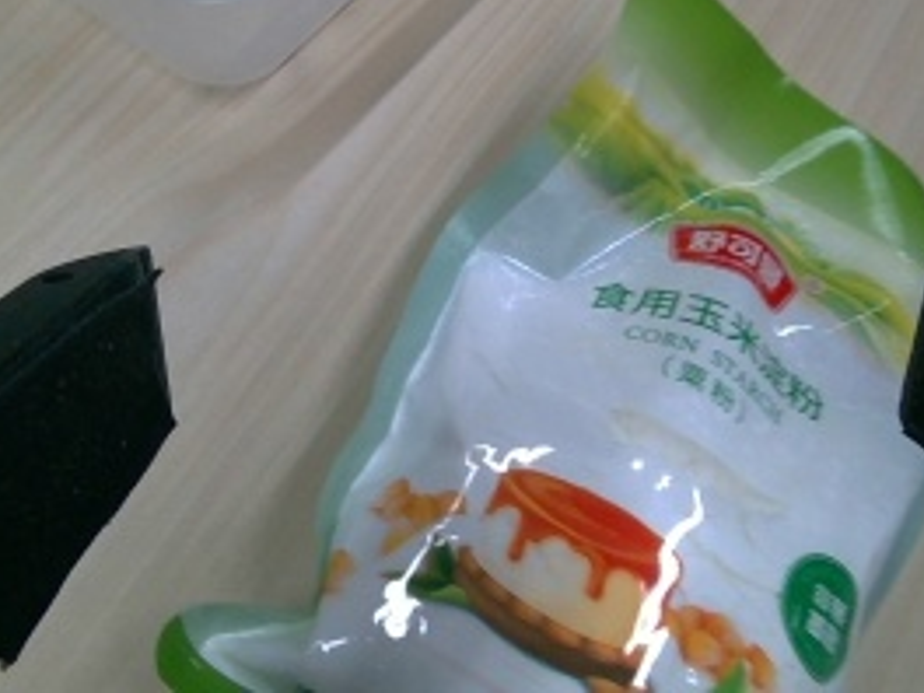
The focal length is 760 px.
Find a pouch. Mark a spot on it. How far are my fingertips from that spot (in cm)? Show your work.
Where the fingertips would meet: pixel (548, 317), depth ≈ 11.2 cm
Pouch: pixel (645, 432), depth ≈ 16.7 cm
Ahead = object depth − fingertip depth = 16.7 − 11.2 = 5.5 cm
Right of the fingertips ≈ 2.7 cm
Down from the fingertips ≈ 2.9 cm
Distance = √(ahead² + right² + down²) = √(5.5² + 2.7² + 2.9²) = 6.8 cm
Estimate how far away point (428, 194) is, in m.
0.231
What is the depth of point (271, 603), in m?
0.181
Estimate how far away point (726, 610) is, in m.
0.152
